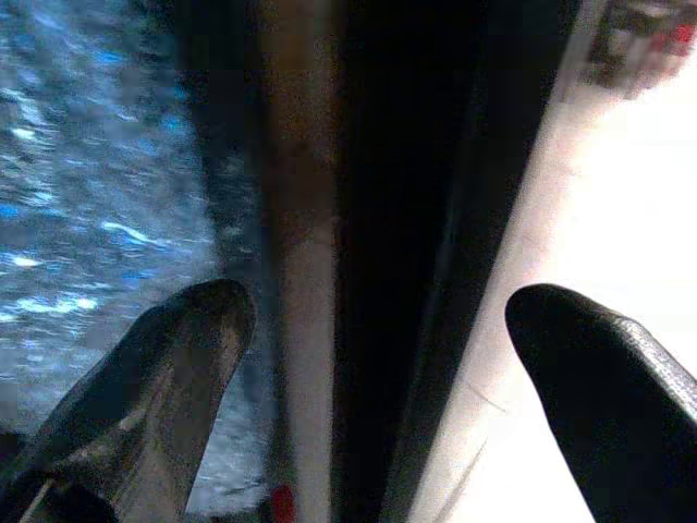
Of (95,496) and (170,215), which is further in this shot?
(170,215)

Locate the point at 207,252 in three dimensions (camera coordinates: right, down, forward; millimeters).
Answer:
(-38, -1, 119)

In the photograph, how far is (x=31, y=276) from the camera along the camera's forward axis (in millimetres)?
134

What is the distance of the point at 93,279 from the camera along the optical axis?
134mm

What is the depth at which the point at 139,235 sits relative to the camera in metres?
0.12

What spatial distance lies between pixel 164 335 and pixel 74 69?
0.210 ft

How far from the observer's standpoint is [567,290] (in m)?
0.09

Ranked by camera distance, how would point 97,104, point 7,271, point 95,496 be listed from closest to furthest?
point 95,496 → point 97,104 → point 7,271

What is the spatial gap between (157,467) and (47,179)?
91 millimetres

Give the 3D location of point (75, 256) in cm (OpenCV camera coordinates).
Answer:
(-8.0, 0.0, 13.0)

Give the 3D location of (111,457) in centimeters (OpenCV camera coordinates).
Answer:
(-2.9, 2.5, 5.4)

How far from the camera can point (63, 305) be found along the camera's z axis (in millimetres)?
140

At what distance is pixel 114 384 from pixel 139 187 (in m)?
0.06

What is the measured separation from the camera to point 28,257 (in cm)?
13.1

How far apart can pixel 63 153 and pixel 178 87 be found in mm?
40

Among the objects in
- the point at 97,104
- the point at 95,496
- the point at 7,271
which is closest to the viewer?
the point at 95,496

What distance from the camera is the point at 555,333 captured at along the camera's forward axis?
3.42 inches

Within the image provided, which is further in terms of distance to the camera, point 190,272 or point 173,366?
point 190,272

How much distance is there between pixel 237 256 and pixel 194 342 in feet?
0.16

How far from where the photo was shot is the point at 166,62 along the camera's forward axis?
89 millimetres

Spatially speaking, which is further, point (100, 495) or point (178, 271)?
point (178, 271)

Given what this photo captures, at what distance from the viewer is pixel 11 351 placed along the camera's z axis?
0.15 metres

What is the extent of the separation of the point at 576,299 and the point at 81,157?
11.6 cm
